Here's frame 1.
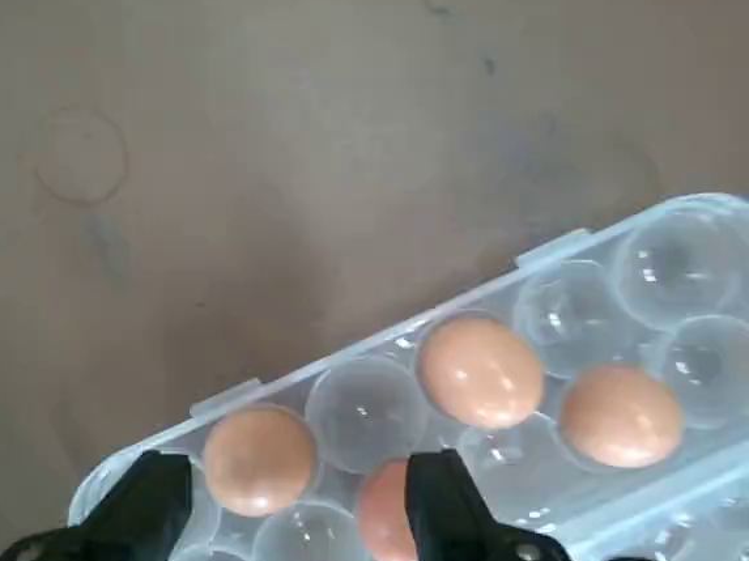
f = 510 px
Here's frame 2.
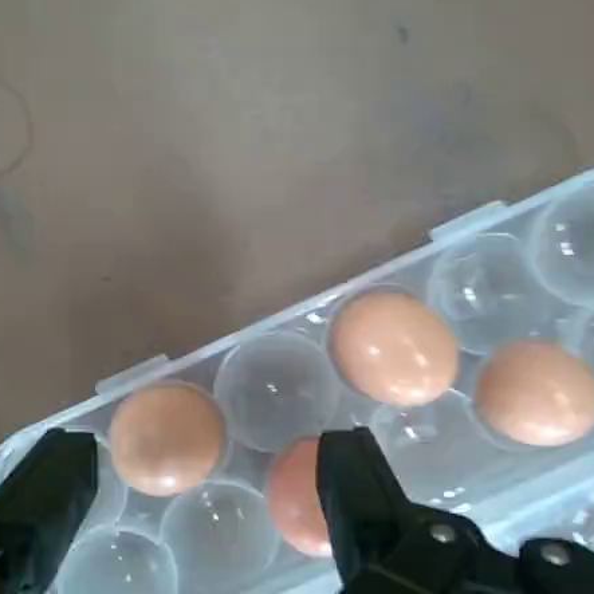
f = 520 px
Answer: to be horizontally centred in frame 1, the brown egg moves right.
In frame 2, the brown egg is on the left.
